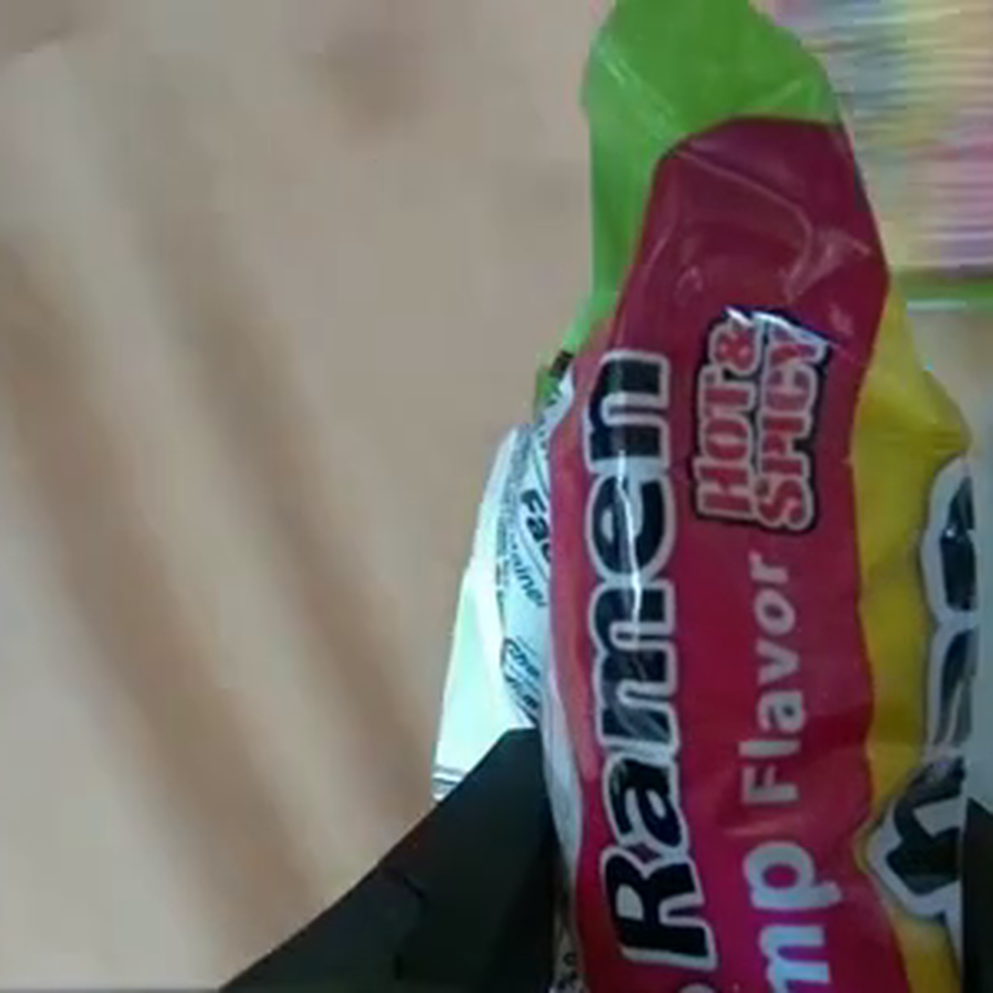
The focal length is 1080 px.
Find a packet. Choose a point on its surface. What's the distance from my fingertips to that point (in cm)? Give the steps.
Where the fingertips would meet: at (695, 792), depth ≈ 11.0 cm
Packet: at (756, 723), depth ≈ 6.9 cm
Ahead = object depth − fingertip depth = 6.9 − 11.0 = -4.1 cm
Right of the fingertips ≈ 0.0 cm
Down from the fingertips ≈ -1.1 cm
Total distance = √(ahead² + right² + down²) = √((-4.1)² + 0.0² + (-1.1)²) = 4.2 cm
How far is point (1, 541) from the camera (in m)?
0.32
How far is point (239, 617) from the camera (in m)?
0.32
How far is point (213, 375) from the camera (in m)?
0.32
